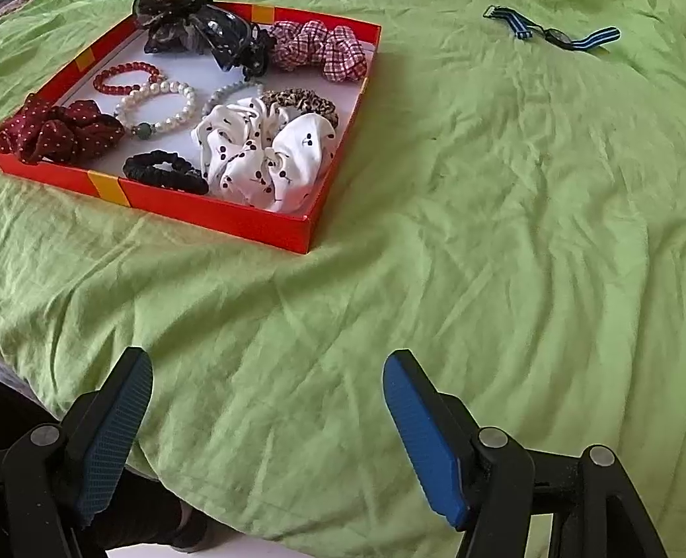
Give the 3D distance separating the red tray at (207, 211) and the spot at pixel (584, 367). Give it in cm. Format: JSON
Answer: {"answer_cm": 23.2}
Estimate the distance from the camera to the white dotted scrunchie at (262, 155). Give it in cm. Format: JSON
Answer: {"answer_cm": 20.7}
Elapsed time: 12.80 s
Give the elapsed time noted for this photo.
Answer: 12.80 s
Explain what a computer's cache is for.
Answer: A cache keeps frequently used data close at hand so that it can be accessed more quickly.
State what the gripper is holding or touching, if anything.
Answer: The gripper is open and isn't holding anything.
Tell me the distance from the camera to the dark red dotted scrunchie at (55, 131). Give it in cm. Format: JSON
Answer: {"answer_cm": 19.3}
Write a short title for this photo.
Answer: Hair Accessories and a Striped Watch
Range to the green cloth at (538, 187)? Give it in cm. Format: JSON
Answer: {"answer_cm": 28.0}
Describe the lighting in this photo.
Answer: The scene is evenly lit with soft light and only gentle shadows.
